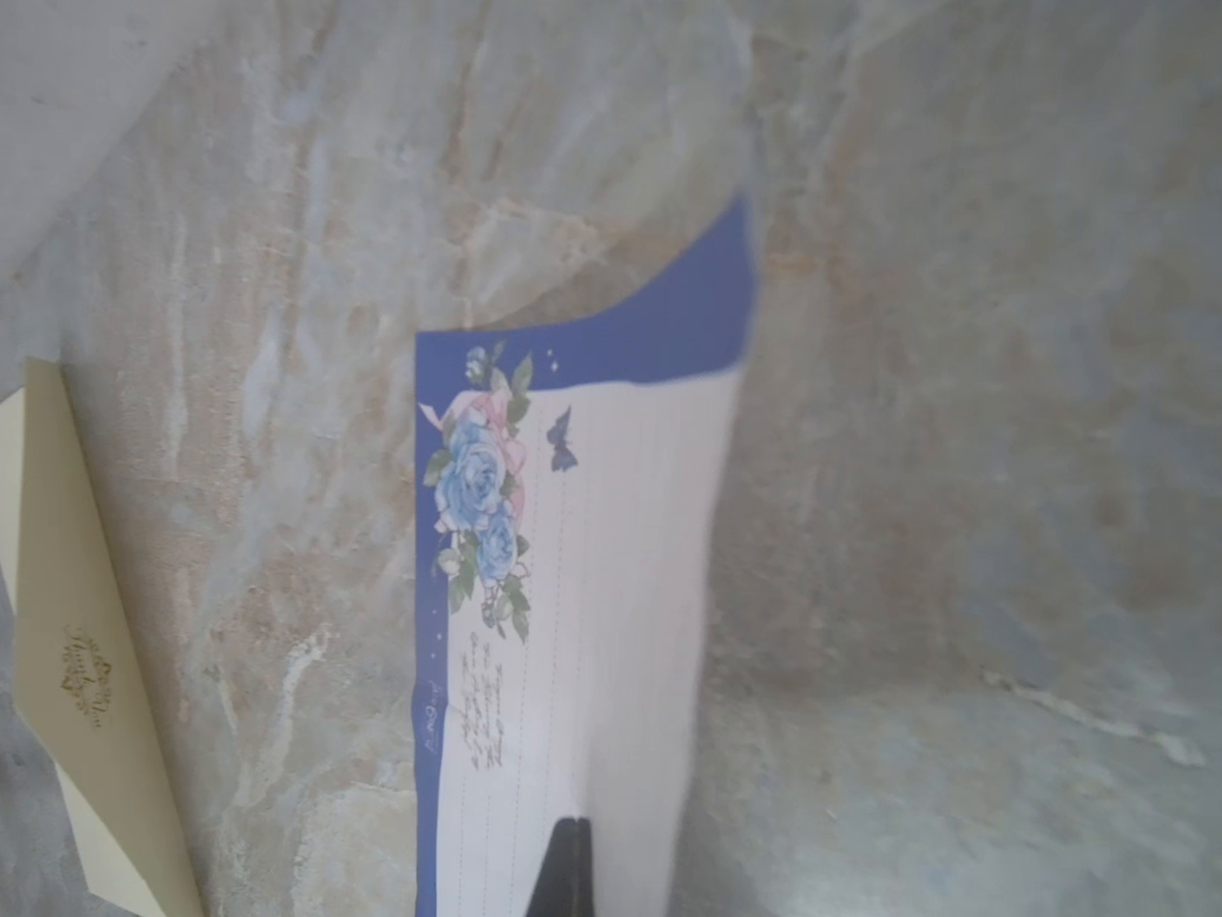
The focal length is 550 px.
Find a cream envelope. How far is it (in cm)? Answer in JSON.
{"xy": [80, 697], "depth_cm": 21.2}
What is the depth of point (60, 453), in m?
0.220
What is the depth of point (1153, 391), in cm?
7.7
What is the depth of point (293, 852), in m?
0.196
